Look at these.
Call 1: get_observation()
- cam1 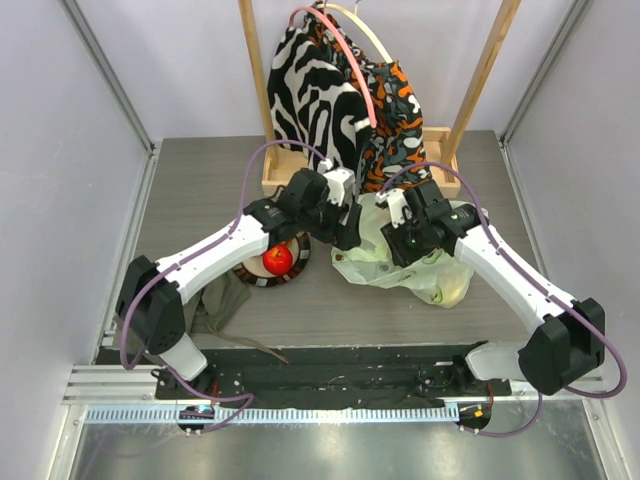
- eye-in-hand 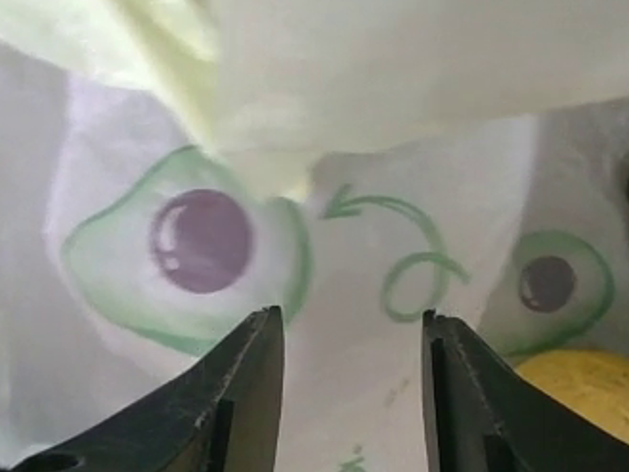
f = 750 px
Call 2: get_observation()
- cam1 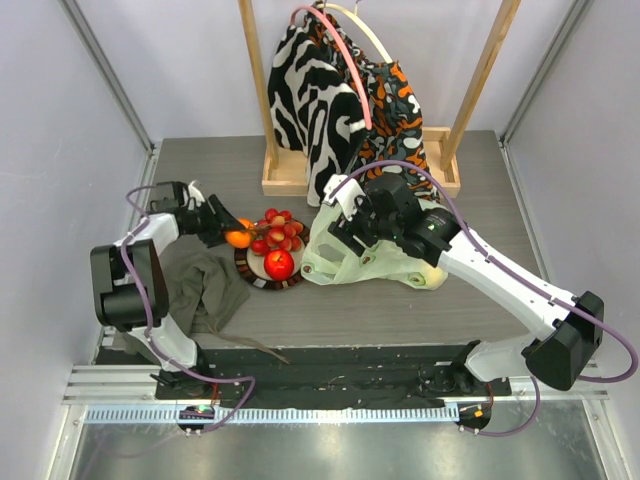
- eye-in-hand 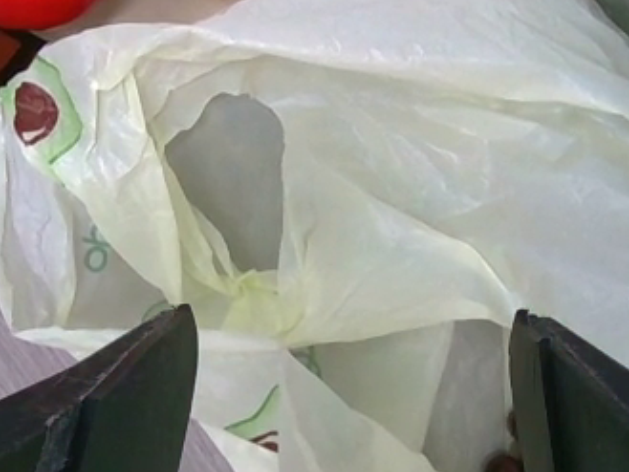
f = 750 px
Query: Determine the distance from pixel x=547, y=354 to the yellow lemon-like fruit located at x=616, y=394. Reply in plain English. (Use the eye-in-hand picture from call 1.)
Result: That's roughly 1.3 in.
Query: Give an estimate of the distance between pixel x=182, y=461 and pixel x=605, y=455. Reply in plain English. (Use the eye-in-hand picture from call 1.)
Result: My estimate is 1.7 in.
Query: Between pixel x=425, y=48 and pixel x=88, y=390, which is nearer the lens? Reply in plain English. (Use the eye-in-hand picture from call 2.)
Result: The nearer one is pixel x=88, y=390.
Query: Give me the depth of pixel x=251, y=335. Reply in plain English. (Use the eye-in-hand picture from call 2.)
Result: Approximately 9.9 in.
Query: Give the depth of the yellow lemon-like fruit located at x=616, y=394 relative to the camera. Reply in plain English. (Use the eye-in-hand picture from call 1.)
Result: Estimated at 9.4 in.
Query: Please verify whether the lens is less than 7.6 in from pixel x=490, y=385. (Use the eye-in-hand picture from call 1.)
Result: Yes
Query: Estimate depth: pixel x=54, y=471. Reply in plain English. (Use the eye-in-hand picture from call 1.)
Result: Pixel x=54, y=471 sits about 2.8 in away.
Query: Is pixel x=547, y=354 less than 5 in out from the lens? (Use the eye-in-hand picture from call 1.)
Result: No
